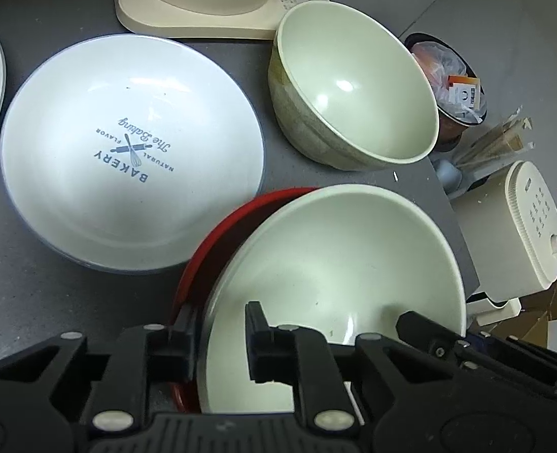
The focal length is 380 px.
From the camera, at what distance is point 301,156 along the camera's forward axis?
0.312m

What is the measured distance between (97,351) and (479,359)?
16.3 cm

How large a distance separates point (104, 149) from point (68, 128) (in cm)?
3.0

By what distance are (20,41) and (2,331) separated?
0.227m

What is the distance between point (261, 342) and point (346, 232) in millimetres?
105

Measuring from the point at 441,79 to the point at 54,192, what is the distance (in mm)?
710

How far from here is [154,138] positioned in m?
0.251

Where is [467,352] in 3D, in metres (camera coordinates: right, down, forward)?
(0.094, 0.061, 0.162)

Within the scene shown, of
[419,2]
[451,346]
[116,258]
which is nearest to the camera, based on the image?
[451,346]

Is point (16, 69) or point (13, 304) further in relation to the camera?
point (16, 69)

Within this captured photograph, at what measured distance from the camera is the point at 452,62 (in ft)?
2.247

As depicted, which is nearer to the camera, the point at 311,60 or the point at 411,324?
the point at 411,324

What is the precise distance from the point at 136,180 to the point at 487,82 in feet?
2.812

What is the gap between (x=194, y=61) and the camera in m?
0.255

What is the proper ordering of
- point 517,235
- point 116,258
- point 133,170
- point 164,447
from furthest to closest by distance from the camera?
point 517,235 → point 133,170 → point 116,258 → point 164,447

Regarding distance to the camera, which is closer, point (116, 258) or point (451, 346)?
point (451, 346)

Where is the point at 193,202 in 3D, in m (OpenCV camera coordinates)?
(-0.057, -0.016, 0.250)

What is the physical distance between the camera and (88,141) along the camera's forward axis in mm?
229

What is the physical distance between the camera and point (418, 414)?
0.202 ft

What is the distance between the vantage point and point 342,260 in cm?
21.1

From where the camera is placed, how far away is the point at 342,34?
29.9 cm

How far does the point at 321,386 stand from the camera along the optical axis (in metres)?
0.074

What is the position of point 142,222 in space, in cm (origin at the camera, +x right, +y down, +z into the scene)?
(-8.8, -0.3, 23.6)
